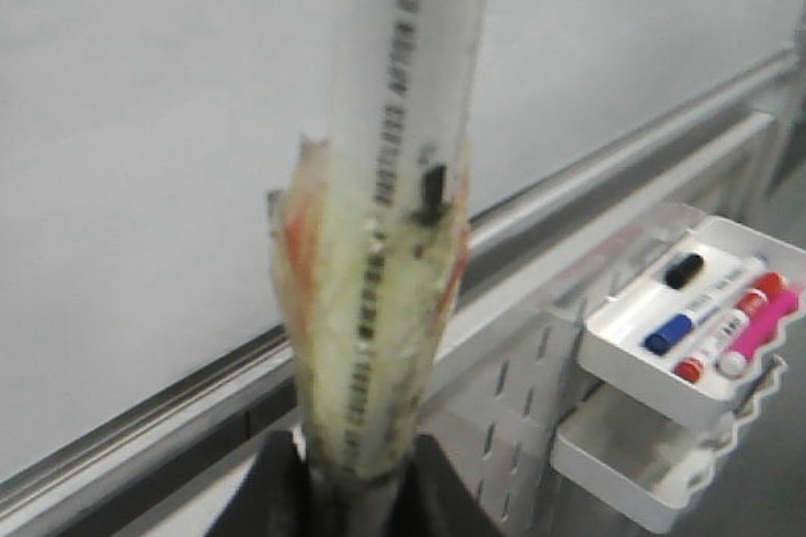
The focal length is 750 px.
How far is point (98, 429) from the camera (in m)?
0.18
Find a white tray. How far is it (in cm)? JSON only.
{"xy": [615, 354], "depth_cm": 42.4}
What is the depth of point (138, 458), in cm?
18.4
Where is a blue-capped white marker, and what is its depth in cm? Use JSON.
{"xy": [724, 289], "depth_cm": 49.4}
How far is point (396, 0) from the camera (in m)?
0.07
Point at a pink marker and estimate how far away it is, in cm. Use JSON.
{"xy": [734, 361], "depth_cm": 43.4}
